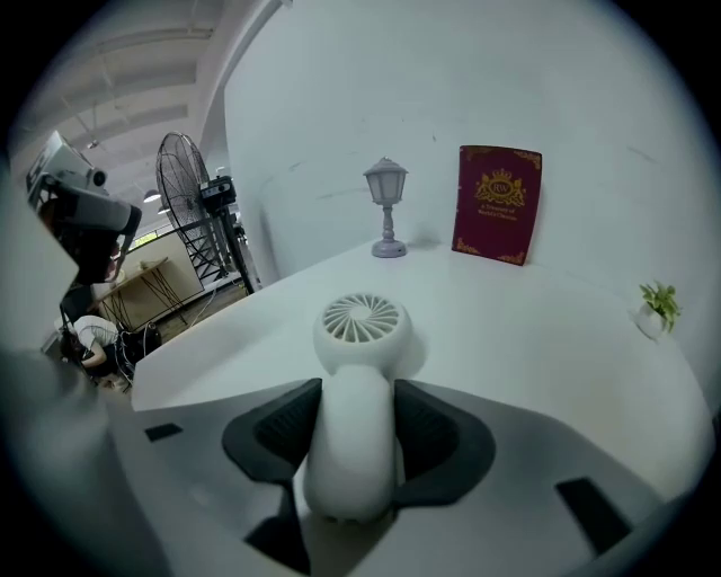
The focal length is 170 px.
1. Please compare the point at column 395, row 358 and the point at column 482, row 304 and say which is nearer to the camera.
a: the point at column 395, row 358
b: the point at column 482, row 304
a
2. The point at column 240, row 211 and the point at column 269, row 328: which is further from the camera?
a: the point at column 240, row 211
b: the point at column 269, row 328
a
3. Going by depth from the camera, is the point at column 409, row 401 the nearer one relative to the point at column 454, row 356?
a: No
b: Yes
b
4. What is the depth value of the point at column 279, row 212?
a: 1752 millimeters
b: 2590 millimeters
c: 802 millimeters
d: 1185 millimeters
c
